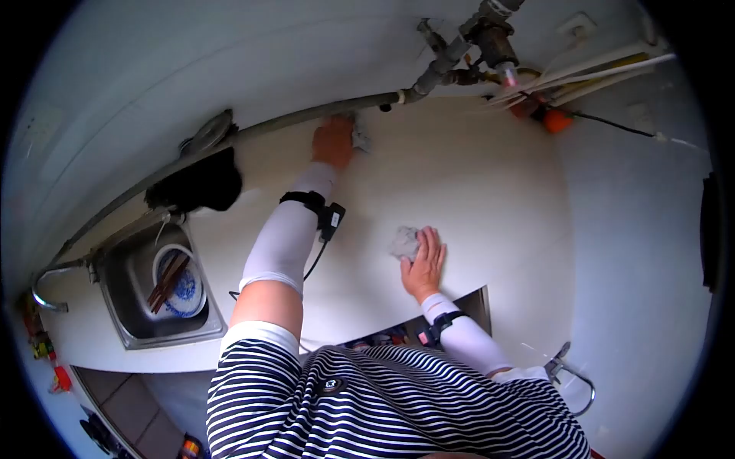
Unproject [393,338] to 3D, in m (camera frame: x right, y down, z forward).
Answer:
(0.110, 0.350, 0.715)

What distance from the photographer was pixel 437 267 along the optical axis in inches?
20.75

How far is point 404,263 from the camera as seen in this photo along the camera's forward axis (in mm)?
524

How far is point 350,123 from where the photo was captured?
469mm

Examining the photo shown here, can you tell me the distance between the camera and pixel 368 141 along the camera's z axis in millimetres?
500

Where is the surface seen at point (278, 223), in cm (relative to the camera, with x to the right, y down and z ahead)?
(-11.6, -1.3, 32.5)

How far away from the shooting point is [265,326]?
21.5cm

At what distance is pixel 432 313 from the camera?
45.8cm

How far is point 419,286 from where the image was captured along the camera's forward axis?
51.3 cm

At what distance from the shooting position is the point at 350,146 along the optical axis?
1.554 feet

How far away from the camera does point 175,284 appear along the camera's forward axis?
1.897 ft
